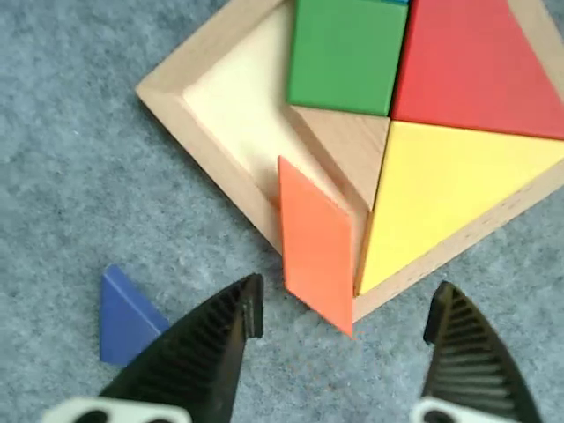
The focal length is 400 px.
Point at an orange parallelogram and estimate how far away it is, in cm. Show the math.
Position in the image: (315, 242)
Opposite edges: (283, 248), (352, 244)
Apparent span = sqrt((352 - 283)^2 + (248 - 244)^2) = 69 px
Real span: about 2.6 cm
Depth = focal length * real span / apparent span = 400 * 2.6 / 69 = 15.1 cm
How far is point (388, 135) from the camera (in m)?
0.139
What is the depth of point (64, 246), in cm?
15.7
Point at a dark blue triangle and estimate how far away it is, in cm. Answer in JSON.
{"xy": [128, 313], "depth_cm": 15.7}
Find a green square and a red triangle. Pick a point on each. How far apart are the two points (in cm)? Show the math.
Green square: at (346, 52), depth: about 12.9 cm
Red triangle: at (472, 70), depth: about 13.1 cm
Difference in the image plane: about 4.2 cm
Depth difference = 13.1 - 12.9 = 0.2 cm
Straight-line distance = sqrt(difference in the image plane^2 + depth difference^2) = sqrt(4.2^2 + 0.2^2) = 4.2 cm
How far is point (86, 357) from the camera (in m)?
0.174
